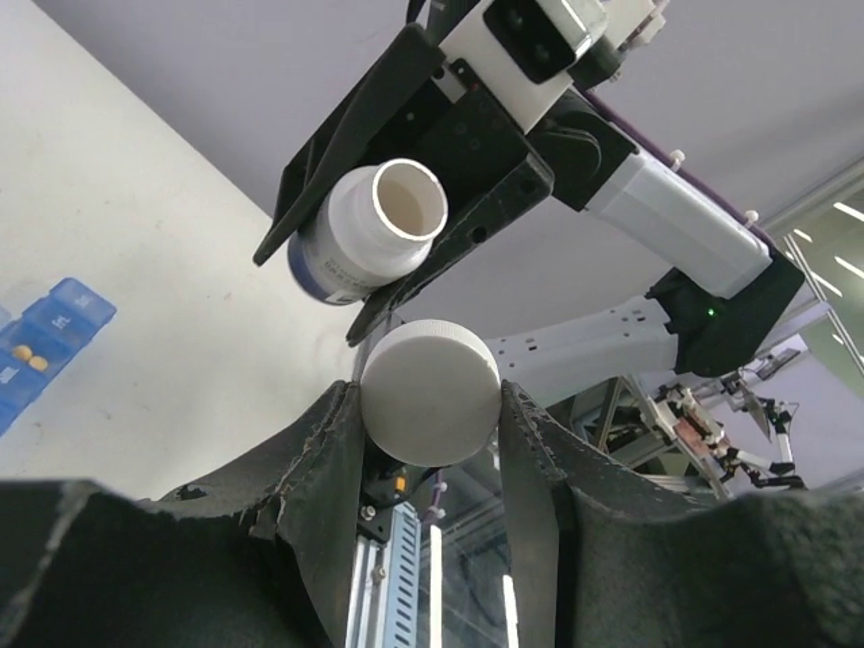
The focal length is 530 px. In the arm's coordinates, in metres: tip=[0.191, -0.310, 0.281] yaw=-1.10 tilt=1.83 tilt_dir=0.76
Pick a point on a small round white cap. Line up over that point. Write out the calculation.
Small round white cap: pixel (429, 384)
Spot straight below the gripper: (432, 393)
Gap right in the picture ≈ -0.007 m
Gap up in the picture ≈ -0.010 m
Picture right, in the arm's axes = (cos(yaw), sin(yaw)) = (cos(-1.10), sin(-1.10)) = (0.454, -0.891)
Picture up, in the arm's axes = (-sin(yaw), cos(yaw)) = (0.891, 0.454)
Move = gap right × picture right + gap up × picture up = -0.007 × (0.454, -0.891) + (-0.010) × (0.891, 0.454) = (-0.012, 0.002) m
New position = tip + move = (0.191, -0.310) + (-0.012, 0.002) = (0.179, -0.308) m
Distance to move = √((-0.012)² + 0.002²) = 0.012 m
Lined up already (within 0.02 m)? 0.012 < 0.02, so yes
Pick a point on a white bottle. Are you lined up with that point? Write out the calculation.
White bottle: pixel (380, 222)
Spot straight below the gripper: (432, 393)
Gap right in the picture ≈ -0.034 m
Gap up in the picture ≈ 0.077 m
Picture right, in the arm's axes = (cos(yaw), sin(yaw)) = (cos(-1.10), sin(-1.10)) = (0.454, -0.891)
Picture up, in the arm's axes = (-sin(yaw), cos(yaw)) = (0.891, 0.454)
Move = gap right × picture right + gap up × picture up = -0.034 × (0.454, -0.891) + 0.077 × (0.891, 0.454) = (0.053, 0.065) m
New position = tip + move = (0.191, -0.310) + (0.053, 0.065) = (0.244, -0.245) m
Distance to move = √(0.053² + 0.065²) = 0.084 m
Lined up (within 0.02 m)? 0.084 ≥ 0.02, so no
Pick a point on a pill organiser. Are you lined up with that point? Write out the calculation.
Pill organiser: pixel (58, 324)
Spot straight below the gripper: (432, 393)
Gap right in the picture ≈ -0.119 m
Gap up in the picture ≈ 0.178 m
Picture right, in the arm's axes = (cos(yaw), sin(yaw)) = (cos(-1.10), sin(-1.10)) = (0.454, -0.891)
Picture up, in the arm's axes = (-sin(yaw), cos(yaw)) = (0.891, 0.454)
Move = gap right × picture right + gap up × picture up = -0.119 × (0.454, -0.891) + 0.178 × (0.891, 0.454) = (0.105, 0.187) m
New position = tip + move = (0.191, -0.310) + (0.105, 0.187) = (0.296, -0.123) m
Distance to move = √(0.105² + 0.187²) = 0.214 m
Lined up (within 0.02 m)? 0.214 ≥ 0.02, so no
